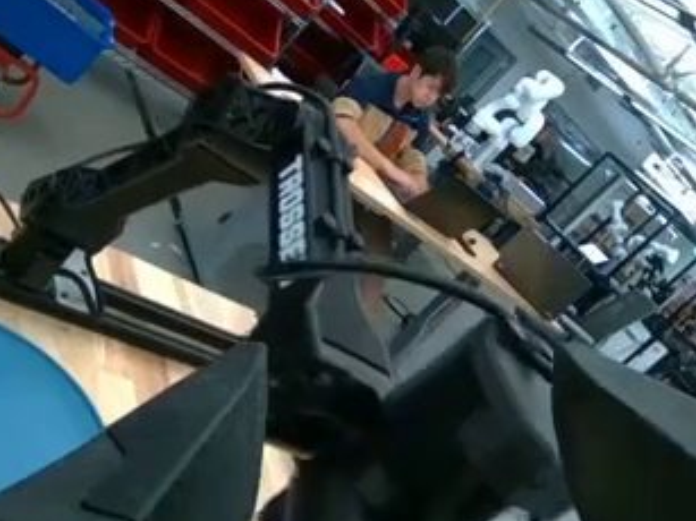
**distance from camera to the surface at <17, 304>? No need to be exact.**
0.7 metres.

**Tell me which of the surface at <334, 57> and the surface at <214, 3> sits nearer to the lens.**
The surface at <214, 3>.

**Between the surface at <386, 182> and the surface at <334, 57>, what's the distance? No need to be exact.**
2.0 metres.

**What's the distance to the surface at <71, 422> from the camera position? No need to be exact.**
0.7 metres.

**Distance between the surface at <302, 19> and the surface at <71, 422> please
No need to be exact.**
3.4 metres.

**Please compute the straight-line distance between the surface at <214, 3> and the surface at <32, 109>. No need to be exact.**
1.1 metres.

